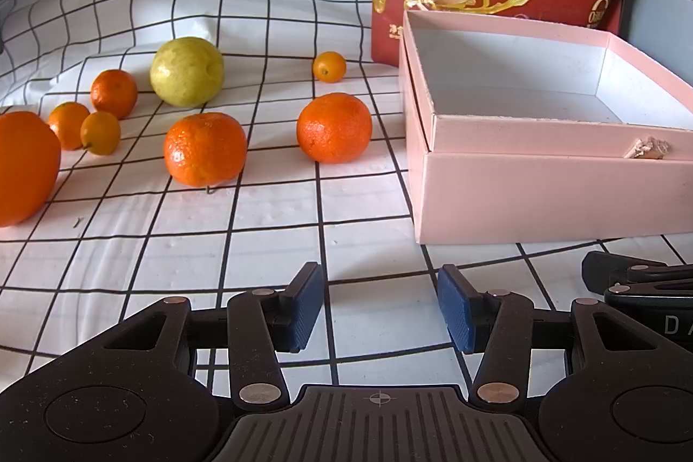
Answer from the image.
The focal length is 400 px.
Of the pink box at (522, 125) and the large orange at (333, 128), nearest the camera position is the pink box.
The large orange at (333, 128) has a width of 45 millimeters.
